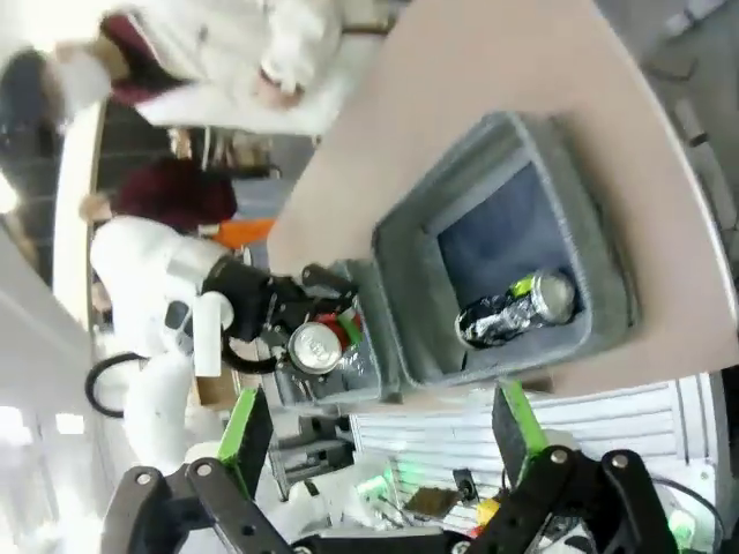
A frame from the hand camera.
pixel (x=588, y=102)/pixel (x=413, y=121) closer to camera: pixel (x=588, y=102)
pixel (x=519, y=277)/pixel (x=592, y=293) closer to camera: pixel (x=592, y=293)
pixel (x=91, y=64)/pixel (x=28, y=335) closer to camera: pixel (x=91, y=64)
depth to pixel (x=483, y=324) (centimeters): 43.0
